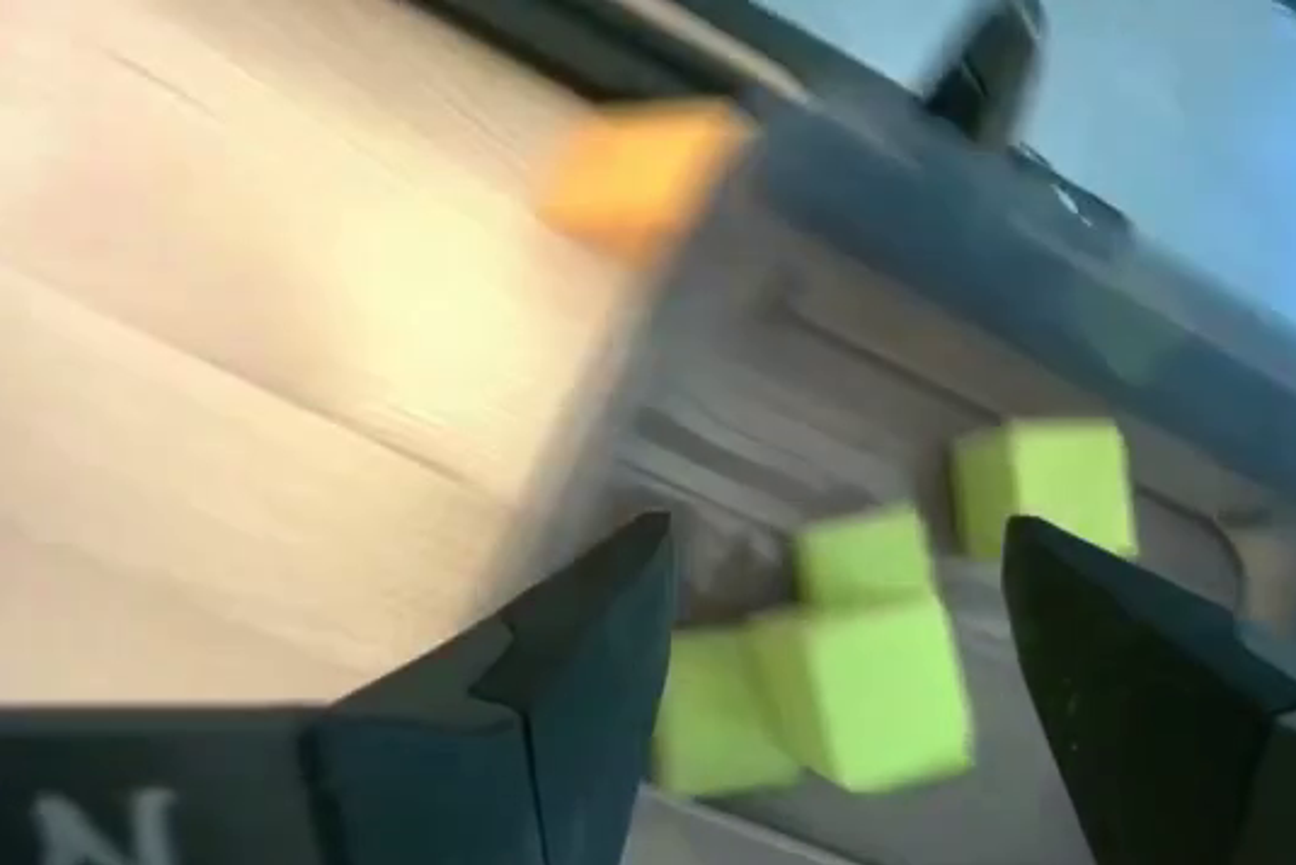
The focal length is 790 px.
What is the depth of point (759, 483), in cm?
20.0
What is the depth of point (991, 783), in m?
0.203
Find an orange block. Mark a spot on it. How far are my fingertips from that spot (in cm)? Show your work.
Where the fingertips would meet: pixel (842, 566), depth ≈ 10.9 cm
Orange block: pixel (648, 158), depth ≈ 17.9 cm
Forward = object depth − fingertip depth = 17.9 − 10.9 = 7.0 cm
Right of the fingertips ≈ -3.8 cm
Down from the fingertips ≈ -8.1 cm
Total distance = √(forward² + right² + down²) = √(7.0² + (-3.8)² + (-8.1)²) = 11.4 cm
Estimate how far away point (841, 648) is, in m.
0.157
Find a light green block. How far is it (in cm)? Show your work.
Pixel: (1035, 468)
Opposite edges: (955, 490), (1130, 487)
Apparent size = √((1130 − 955)² + (490 − 487)²) = 175 px
Actual size ≈ 4.2 cm
Distance = focal length × actual size / apparent size = 790 × 4.2 / 175 = 19.0 cm
